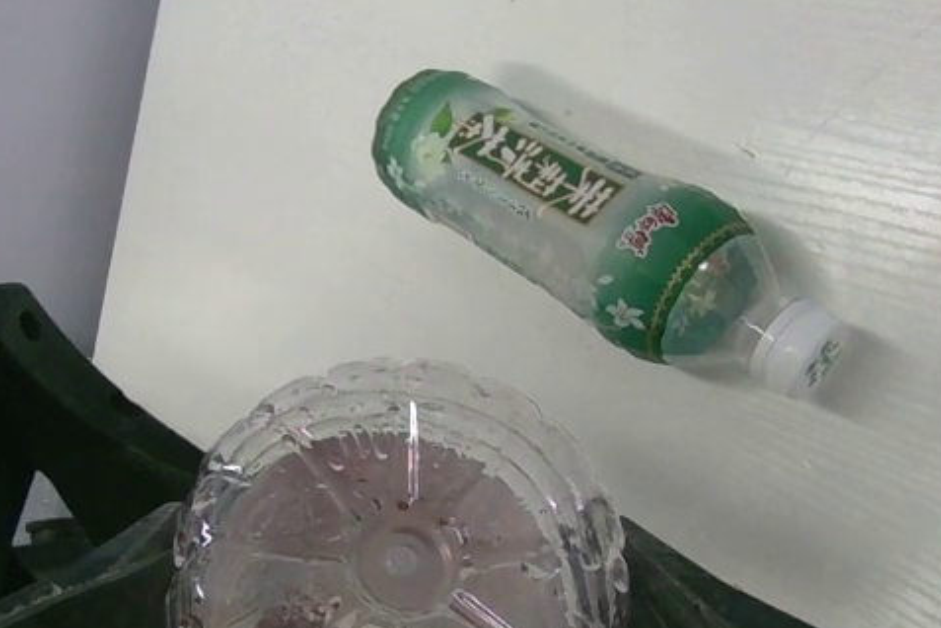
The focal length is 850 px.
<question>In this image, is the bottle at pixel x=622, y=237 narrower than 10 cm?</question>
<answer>Yes.</answer>
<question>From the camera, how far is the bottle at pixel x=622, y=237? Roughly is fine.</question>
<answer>Around 30 cm.</answer>
